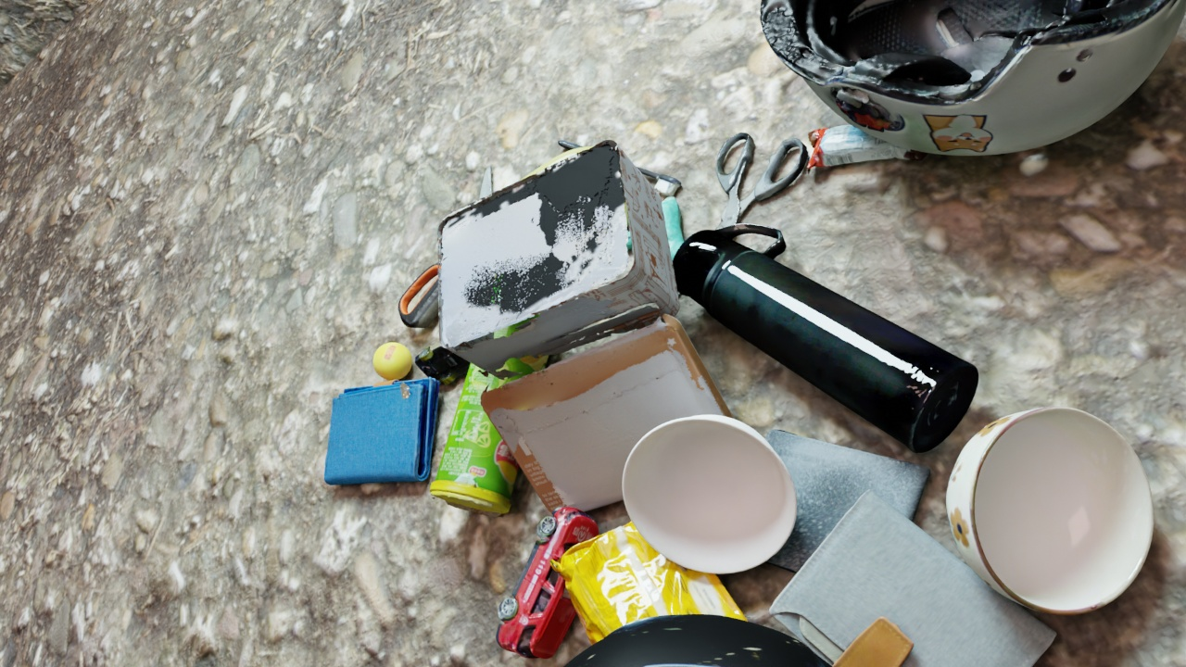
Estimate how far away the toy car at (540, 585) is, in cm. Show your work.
Edge pixels: (585, 513), (516, 653)
Actual size across the view ≈ 12.2 cm
Size in pixels = sqrt((585 - 516)^2 + (653 - 513)^2) = 156 px
Focal length ≈ 850 px
Distance from the camera = focal length * actual size / size in pixels = 850 * 12.2 / 156 = 66.5 cm
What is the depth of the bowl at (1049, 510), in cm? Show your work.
Edge pixels: (947, 513), (1153, 514)
Actual size across the view ≈ 12.0 cm
Size in pixels = sqrt((1153 - 947)^2 + (514 - 513)^2) = 206 px
Distance from the camera = focal length * actual size / size in pixels = 850 * 12.0 / 206 = 49.5 cm
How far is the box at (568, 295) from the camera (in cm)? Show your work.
Edge pixels: (463, 208), (620, 499)
Actual size across the view ≈ 25.8 cm
Size in pixels = sqrt((620 - 463)^2 + (499 - 208)^2) = 331 px
Distance from the camera = focal length * actual size / size in pixels = 850 * 25.8 / 331 = 66.3 cm
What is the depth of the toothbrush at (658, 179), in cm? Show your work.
Edge pixels: (563, 139), (677, 193)
Actual size across the view ≈ 12.7 cm
Size in pixels = sqrt((677 - 563)^2 + (193 - 139)^2) = 126 px
Distance from the camera = focal length * actual size / size in pixels = 850 * 12.7 / 126 = 85.7 cm
